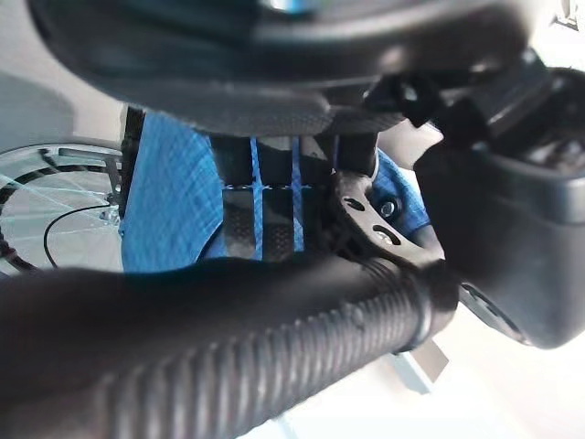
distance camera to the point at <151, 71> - 1.7 inches
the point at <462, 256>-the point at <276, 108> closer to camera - the point at <276, 108>
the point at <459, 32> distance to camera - 1.9 inches
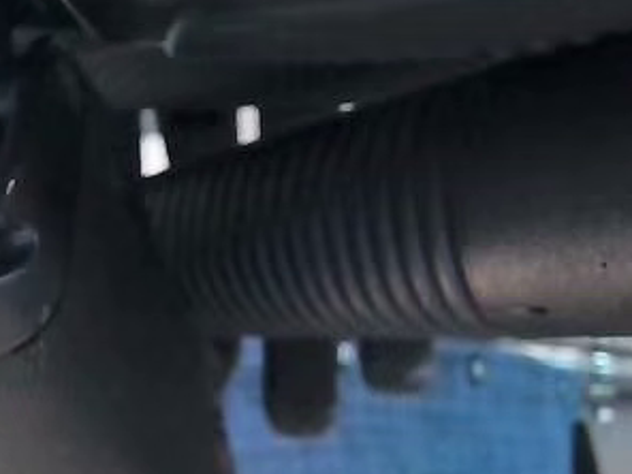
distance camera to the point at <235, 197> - 3.4 inches
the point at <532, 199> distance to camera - 3.0 inches
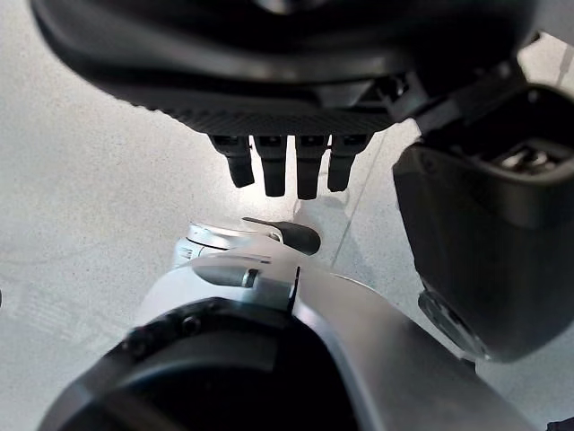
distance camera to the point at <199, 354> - 2.4 inches
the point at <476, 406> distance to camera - 2.5 inches
